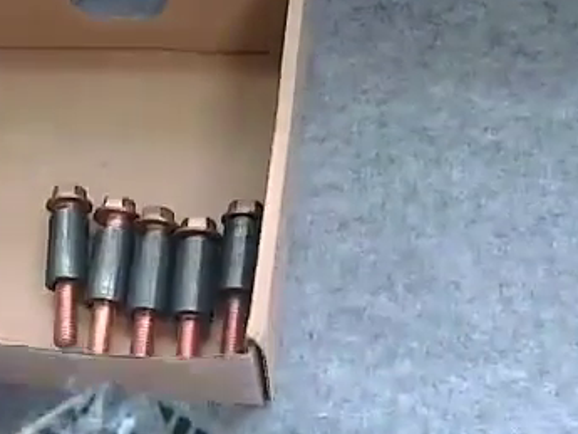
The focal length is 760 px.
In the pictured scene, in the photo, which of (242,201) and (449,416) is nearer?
(449,416)

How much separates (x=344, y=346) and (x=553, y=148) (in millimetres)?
131

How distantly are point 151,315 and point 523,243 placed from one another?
158 millimetres

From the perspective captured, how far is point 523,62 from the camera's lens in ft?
1.243

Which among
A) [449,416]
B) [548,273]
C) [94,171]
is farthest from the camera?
[94,171]

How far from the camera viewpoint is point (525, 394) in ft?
0.977

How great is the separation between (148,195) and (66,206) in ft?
0.133

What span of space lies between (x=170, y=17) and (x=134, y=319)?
15.5 centimetres

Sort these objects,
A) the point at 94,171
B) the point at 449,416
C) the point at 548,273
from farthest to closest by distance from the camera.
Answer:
the point at 94,171, the point at 548,273, the point at 449,416

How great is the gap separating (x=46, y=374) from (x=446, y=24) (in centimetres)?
25.6

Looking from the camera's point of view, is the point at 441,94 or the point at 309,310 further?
the point at 441,94

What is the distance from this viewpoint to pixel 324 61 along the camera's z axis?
0.389 metres

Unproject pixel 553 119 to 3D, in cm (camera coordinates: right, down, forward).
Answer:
(11.8, -4.3, 36.1)

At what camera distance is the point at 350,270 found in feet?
1.079

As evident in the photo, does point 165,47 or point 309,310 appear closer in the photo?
point 309,310

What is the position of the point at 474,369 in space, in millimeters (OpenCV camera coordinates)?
(72, 59, 304)

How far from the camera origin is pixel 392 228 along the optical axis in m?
0.338

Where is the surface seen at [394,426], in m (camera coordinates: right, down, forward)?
(0.040, 0.080, 0.294)

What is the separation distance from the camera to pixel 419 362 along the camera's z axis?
12.04 inches

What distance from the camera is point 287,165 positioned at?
0.931 ft

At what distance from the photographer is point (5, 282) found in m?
0.336

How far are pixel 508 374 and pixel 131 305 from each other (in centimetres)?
15.1

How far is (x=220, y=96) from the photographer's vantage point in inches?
15.13
